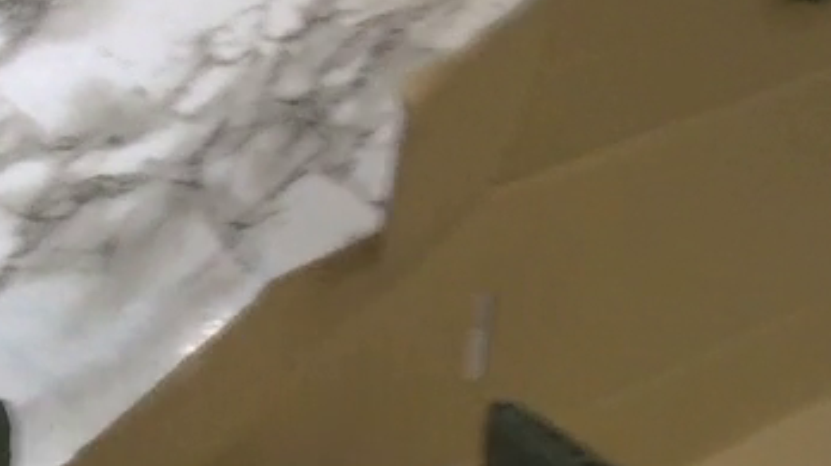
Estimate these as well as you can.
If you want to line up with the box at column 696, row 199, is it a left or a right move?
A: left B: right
B: right
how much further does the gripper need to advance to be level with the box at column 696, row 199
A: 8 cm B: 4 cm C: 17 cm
A: 8 cm
